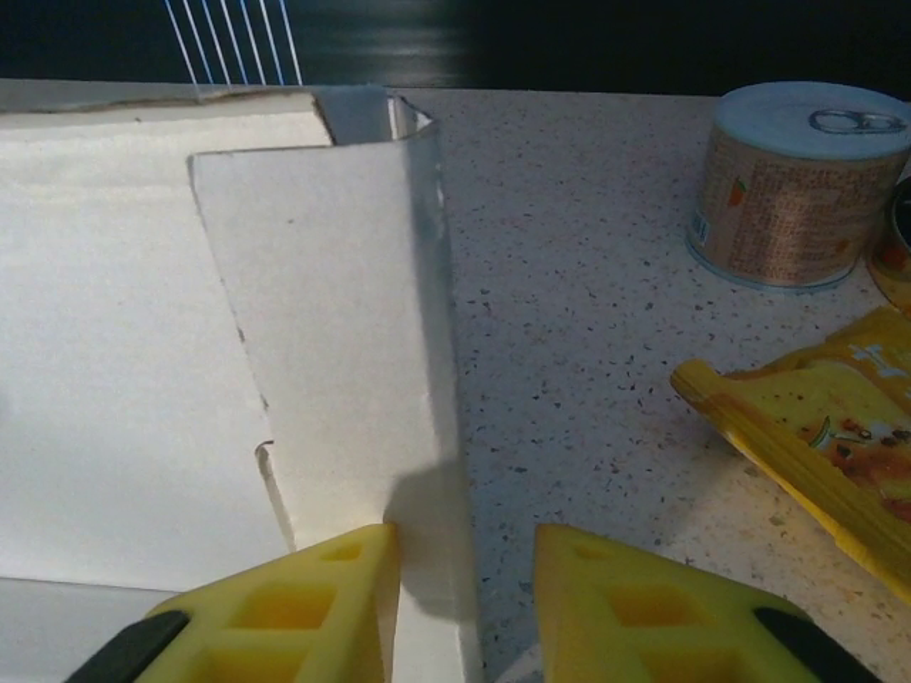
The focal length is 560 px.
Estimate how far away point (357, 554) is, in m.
0.08
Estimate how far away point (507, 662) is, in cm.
14.3
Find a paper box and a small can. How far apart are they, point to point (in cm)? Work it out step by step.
Paper box: pixel (289, 420), depth ≈ 8.7 cm
Small can: pixel (804, 157), depth ≈ 20.4 cm
Gap across the image ≈ 17.5 cm
Depth gap = 20.4 - 8.7 = 11.7 cm
Distance = sqrt(gap across the image^2 + depth gap^2) = sqrt(17.5^2 + 11.7^2) = 21.1 cm
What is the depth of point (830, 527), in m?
0.14
